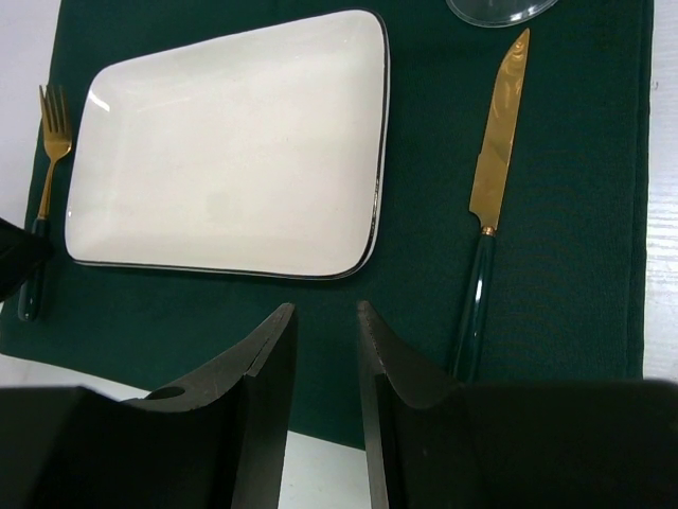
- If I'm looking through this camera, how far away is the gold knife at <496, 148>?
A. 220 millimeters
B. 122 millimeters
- A
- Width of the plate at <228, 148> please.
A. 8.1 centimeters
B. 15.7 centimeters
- B
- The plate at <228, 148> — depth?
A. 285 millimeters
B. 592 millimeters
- A
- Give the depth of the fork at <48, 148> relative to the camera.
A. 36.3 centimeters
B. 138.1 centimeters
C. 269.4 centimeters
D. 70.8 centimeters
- A
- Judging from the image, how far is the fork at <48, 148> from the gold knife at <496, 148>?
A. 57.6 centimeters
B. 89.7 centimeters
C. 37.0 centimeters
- C
